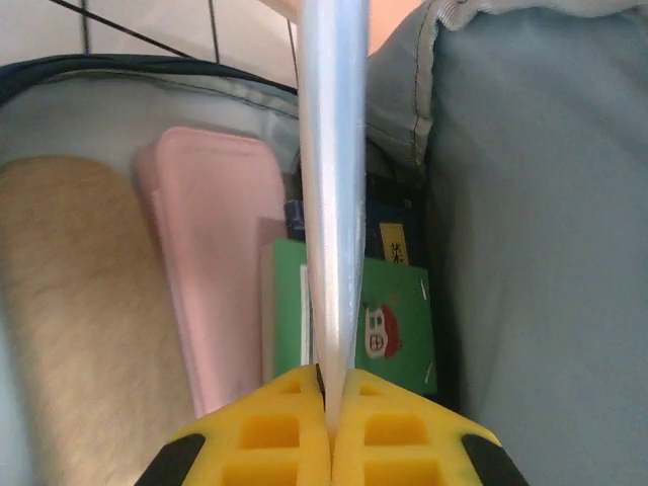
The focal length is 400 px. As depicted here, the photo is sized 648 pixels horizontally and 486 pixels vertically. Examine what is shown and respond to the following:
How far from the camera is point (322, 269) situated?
0.077 meters

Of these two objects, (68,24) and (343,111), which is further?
(68,24)

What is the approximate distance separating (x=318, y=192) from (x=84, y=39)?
24.5 cm

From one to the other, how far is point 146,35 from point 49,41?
2.62 inches

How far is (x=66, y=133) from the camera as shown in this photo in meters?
0.209

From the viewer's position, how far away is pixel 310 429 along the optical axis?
0.215 ft

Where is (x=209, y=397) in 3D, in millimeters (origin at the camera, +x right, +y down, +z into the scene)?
(-53, 71, 186)

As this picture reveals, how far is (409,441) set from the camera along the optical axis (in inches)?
2.81

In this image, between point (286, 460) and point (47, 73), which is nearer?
point (286, 460)

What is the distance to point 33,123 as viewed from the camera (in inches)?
7.84

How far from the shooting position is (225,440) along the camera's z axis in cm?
6.2

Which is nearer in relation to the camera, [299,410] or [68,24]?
[299,410]

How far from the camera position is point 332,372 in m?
0.077

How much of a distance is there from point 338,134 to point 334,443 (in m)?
0.054

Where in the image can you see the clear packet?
[334,203]

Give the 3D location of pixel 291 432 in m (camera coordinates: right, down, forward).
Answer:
(-0.006, 0.033, 0.071)

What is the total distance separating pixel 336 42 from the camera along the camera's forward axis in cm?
7.2
